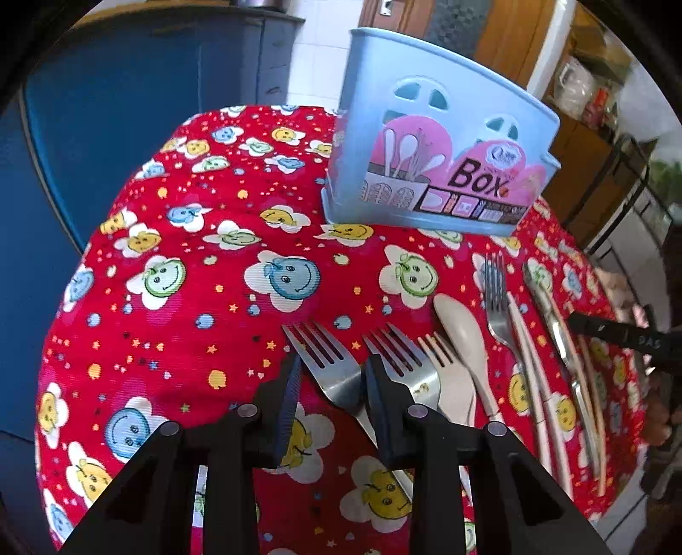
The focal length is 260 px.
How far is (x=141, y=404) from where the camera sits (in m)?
0.091

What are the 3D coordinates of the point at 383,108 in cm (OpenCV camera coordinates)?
(2.6, -10.0, 11.6)

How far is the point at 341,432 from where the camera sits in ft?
0.350

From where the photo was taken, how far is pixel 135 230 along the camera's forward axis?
153mm

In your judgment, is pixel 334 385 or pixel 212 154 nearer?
pixel 334 385

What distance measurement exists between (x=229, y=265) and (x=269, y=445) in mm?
101

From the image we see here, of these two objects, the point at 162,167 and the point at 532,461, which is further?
the point at 162,167

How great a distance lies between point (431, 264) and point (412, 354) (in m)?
0.064

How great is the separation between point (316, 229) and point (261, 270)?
5.9 cm

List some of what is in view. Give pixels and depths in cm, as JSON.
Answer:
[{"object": "red smiley-face tablecloth", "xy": [205, 265], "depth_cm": 13.4}, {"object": "beige spoon", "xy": [460, 329], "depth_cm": 13.6}, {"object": "pale plastic fork", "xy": [448, 372], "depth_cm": 12.5}]

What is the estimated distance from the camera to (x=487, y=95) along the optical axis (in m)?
0.100

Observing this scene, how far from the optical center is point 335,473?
95 mm

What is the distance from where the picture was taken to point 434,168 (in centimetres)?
14.6

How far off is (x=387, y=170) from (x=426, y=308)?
88 mm

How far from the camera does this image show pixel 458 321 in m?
0.138

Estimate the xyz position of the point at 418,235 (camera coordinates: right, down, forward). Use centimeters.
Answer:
(5.7, -3.9, 17.4)

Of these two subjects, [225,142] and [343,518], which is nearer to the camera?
[343,518]

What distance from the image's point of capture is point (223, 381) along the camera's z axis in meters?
0.109
